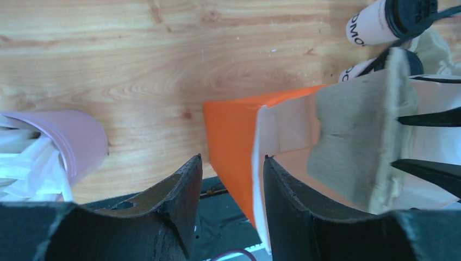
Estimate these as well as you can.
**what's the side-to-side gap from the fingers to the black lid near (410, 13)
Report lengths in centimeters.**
right by 27.5cm

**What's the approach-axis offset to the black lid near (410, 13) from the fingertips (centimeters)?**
~29.3cm

